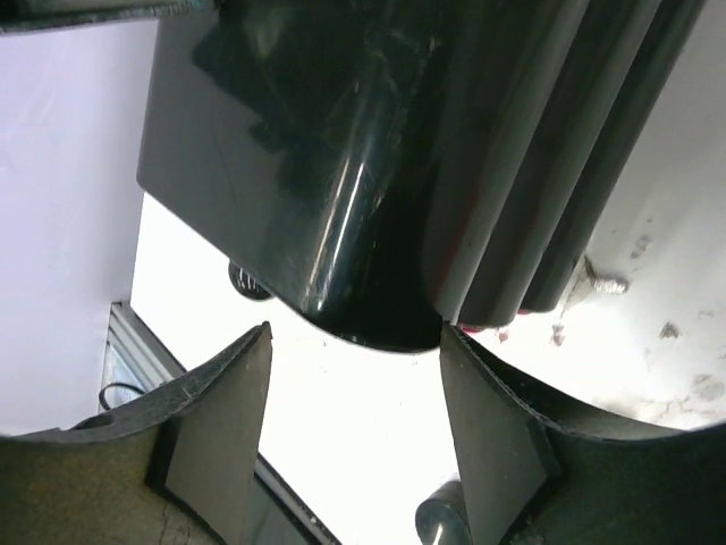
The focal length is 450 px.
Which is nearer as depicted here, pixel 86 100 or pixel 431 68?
pixel 431 68

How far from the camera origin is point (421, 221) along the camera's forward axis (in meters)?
0.13

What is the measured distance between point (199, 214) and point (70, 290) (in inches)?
25.29

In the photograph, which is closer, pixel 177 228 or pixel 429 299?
pixel 429 299

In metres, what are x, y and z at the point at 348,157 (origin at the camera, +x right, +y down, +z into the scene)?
(-0.003, -0.034, 0.129)

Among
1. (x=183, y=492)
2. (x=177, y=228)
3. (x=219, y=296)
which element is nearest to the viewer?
(x=183, y=492)

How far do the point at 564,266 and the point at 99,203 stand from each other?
2.236 feet

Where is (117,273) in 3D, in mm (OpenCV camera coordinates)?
(-406, -1, 734)

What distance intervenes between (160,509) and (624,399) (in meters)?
0.26

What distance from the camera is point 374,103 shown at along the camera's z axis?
0.12 m

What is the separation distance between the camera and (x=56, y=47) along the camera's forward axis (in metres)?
0.56

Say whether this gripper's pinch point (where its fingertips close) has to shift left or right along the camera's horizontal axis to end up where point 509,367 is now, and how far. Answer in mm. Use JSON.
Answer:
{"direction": "right", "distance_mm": 37}

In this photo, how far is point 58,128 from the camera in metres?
0.59

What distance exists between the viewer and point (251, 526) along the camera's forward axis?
49.5cm

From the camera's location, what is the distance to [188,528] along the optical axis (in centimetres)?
7.7

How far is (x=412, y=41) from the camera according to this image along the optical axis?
11.7 centimetres

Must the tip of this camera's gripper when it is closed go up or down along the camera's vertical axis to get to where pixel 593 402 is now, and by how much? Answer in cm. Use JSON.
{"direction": "down", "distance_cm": 5.5}

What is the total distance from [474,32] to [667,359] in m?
0.21

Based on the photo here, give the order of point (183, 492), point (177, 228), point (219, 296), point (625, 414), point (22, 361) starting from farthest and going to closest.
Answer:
point (22, 361), point (177, 228), point (219, 296), point (625, 414), point (183, 492)

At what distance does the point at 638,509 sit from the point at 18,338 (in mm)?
834

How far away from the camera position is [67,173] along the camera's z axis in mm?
622

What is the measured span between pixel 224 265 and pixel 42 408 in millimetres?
500

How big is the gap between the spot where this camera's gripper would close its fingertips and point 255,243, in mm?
49

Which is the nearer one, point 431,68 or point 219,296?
point 431,68

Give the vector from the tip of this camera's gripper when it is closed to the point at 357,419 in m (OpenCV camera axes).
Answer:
(-0.001, 0.106, 0.235)

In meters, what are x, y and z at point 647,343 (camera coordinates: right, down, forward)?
(0.155, 0.038, 0.238)

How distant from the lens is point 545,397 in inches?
3.39
